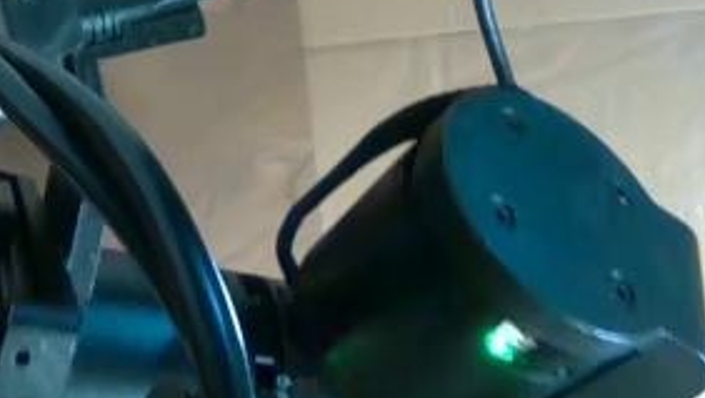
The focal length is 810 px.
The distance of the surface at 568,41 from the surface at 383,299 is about 76.7 centimetres.
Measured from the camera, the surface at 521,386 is 16.1 centimetres away.
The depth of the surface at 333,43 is 93.4 centimetres.
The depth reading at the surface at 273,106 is 86.2 centimetres.
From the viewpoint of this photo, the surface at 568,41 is 87.7 centimetres away.
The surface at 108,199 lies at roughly 8.6 centimetres from the camera.
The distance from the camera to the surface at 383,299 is 16.5 centimetres.
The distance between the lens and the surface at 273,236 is 85.9 centimetres.
